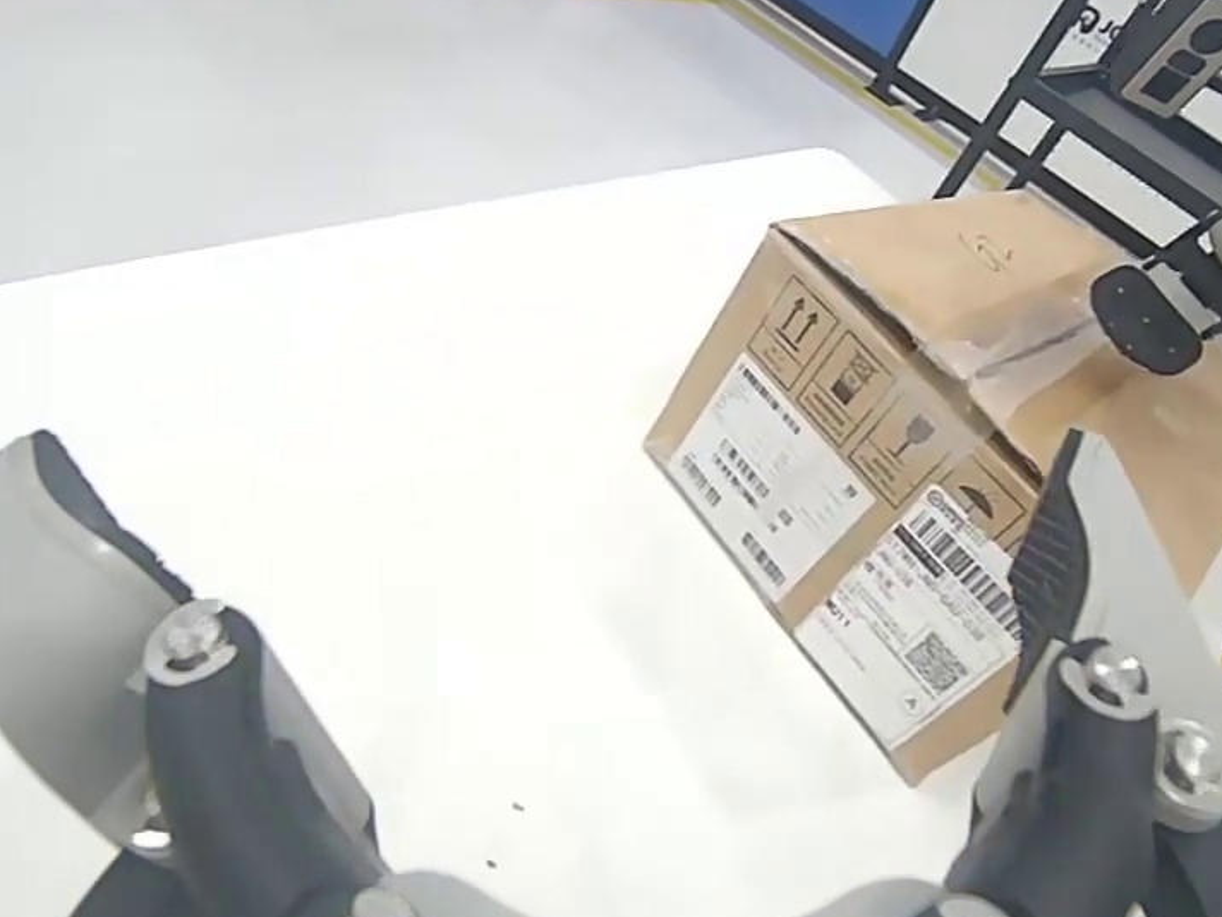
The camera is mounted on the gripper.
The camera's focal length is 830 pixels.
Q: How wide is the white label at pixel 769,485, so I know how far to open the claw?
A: 97 millimetres.
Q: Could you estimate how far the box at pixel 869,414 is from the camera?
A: 377 millimetres.
